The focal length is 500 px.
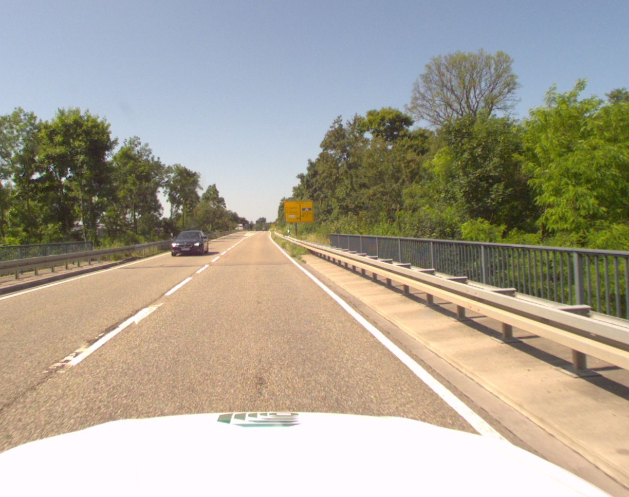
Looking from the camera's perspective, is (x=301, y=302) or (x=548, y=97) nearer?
(x=301, y=302)

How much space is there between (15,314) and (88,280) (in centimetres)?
591

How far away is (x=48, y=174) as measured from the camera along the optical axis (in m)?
44.6

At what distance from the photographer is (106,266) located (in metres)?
20.3

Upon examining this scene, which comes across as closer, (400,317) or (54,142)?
(400,317)

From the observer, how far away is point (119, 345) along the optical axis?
239 inches

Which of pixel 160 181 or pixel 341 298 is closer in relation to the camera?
pixel 341 298

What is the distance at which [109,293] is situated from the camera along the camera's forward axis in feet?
36.8

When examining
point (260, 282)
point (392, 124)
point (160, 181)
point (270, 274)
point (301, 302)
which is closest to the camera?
point (301, 302)

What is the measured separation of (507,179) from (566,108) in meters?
4.06

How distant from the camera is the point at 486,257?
8.90 m

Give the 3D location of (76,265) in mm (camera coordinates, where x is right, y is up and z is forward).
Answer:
(-9934, -711, 19609)

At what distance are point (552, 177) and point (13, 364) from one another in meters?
23.7

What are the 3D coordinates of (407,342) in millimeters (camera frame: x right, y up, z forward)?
(1108, -1152, 6522)

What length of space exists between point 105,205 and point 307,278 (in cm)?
3547

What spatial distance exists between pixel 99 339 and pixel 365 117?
4665cm

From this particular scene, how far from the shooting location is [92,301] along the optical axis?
9.76 meters

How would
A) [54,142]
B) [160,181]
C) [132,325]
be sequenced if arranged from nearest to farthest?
[132,325], [54,142], [160,181]

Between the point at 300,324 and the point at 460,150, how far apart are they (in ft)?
71.3

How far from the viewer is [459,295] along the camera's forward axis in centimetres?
675

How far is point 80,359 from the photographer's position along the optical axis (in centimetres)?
550

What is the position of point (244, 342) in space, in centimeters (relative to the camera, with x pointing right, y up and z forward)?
(-96, -121, 654)

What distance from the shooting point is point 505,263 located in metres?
8.29
